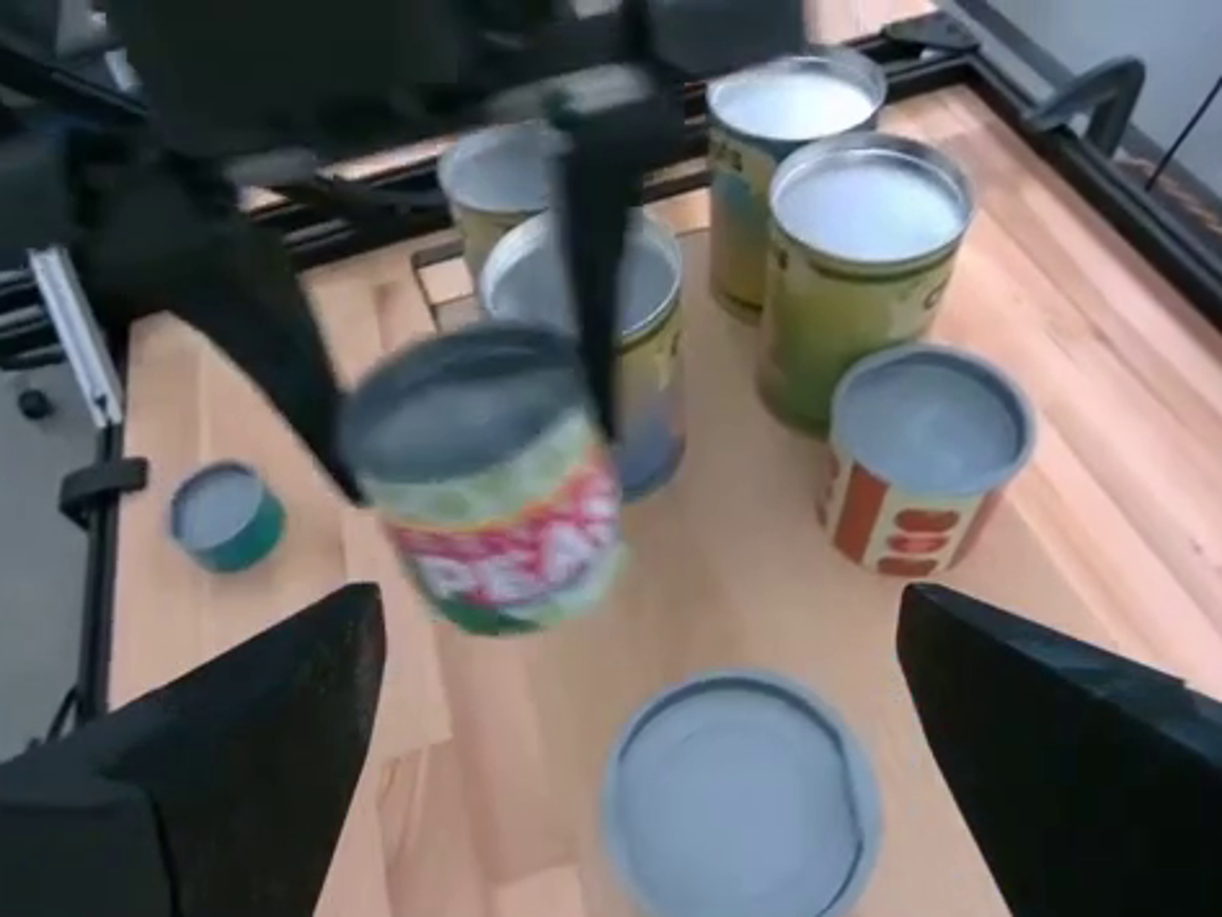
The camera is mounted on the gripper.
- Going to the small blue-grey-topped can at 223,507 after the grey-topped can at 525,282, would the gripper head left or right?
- Left
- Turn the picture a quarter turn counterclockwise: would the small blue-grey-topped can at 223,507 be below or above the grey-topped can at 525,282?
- Below
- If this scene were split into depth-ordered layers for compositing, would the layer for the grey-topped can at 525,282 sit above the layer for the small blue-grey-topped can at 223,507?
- Yes
